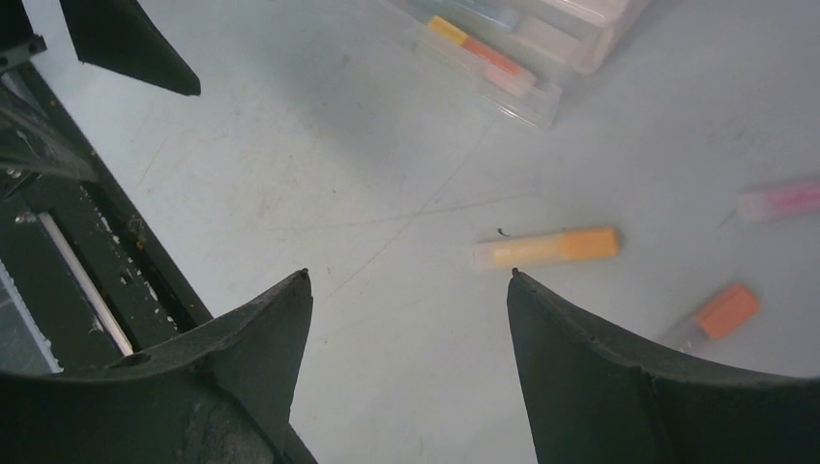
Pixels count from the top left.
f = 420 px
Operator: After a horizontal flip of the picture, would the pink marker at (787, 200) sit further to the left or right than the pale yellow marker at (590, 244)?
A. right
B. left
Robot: B
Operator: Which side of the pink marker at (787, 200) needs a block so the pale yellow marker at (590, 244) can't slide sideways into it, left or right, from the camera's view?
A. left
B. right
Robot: A
